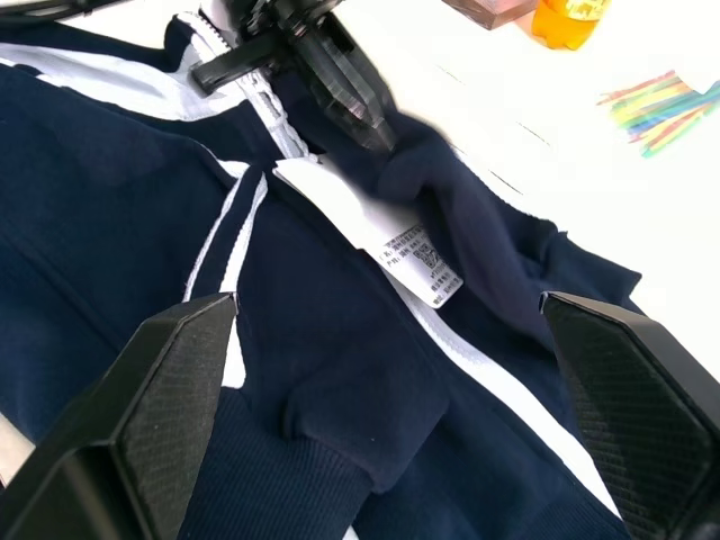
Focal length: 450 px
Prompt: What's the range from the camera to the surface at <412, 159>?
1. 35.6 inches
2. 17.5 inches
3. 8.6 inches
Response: 3

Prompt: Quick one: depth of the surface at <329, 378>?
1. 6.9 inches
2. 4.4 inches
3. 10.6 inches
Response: 1

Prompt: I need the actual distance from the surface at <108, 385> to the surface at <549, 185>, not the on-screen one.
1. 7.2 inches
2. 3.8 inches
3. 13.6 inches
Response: 3

